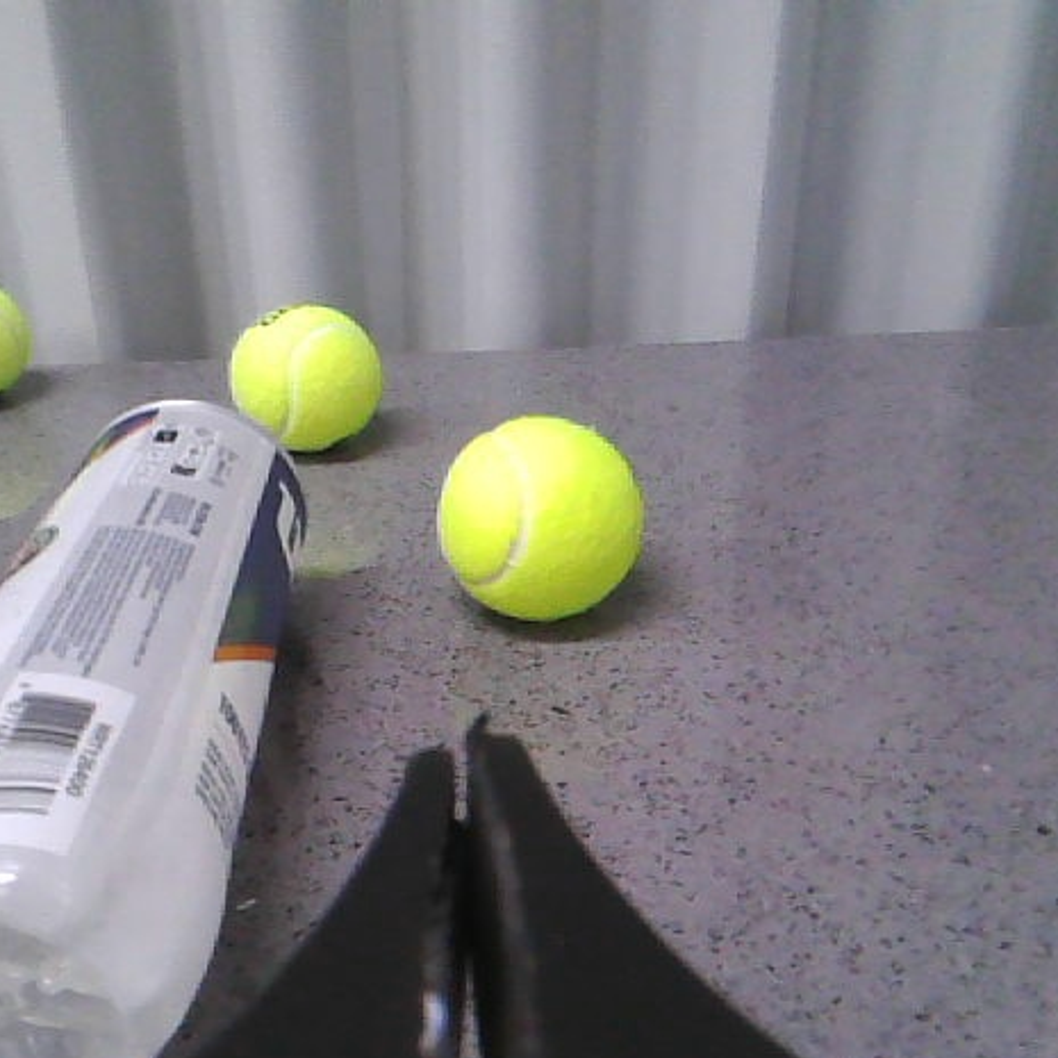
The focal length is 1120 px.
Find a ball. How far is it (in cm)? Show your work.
Location: (538, 499)
Endpoints: (437, 518), (642, 518)
Apparent size = 642 - 437 = 205 px
Physical size ≈ 6.6 cm
Distance from the camera = focal length · physical size / apparent size = 1120 · 6.6 / 205 = 36.1 cm
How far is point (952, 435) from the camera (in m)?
0.514
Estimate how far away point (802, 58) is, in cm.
60.6
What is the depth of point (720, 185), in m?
0.634
